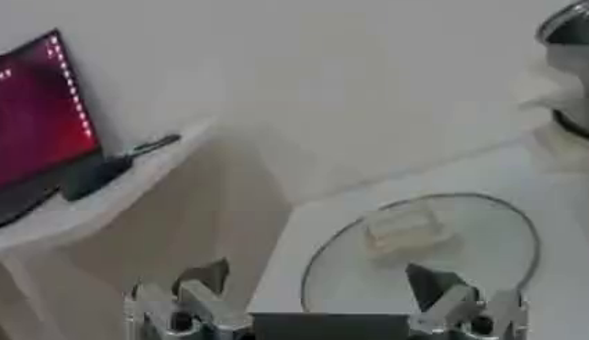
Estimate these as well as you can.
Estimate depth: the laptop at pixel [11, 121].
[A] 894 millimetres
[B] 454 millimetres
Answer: [A] 894 millimetres
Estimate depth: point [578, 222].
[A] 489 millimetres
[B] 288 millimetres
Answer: [A] 489 millimetres
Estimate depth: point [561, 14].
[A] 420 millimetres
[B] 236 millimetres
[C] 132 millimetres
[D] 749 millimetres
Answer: [A] 420 millimetres
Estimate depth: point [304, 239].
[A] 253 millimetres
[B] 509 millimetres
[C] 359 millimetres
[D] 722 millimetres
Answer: [D] 722 millimetres
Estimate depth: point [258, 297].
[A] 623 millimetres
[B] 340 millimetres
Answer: [A] 623 millimetres
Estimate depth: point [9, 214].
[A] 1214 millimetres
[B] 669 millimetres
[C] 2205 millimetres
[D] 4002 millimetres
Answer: [B] 669 millimetres
